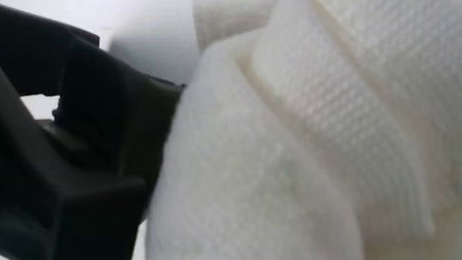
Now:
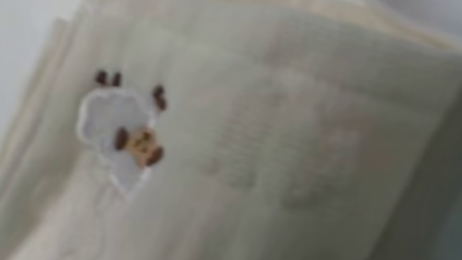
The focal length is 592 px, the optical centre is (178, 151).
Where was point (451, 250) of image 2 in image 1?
out of view
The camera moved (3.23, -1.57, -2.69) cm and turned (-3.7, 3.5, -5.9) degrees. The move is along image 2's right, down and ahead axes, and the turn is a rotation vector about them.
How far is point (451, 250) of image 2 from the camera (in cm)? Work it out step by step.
In image 1: out of view, so can't triangulate
Depth by eye ≈ 13.2 cm
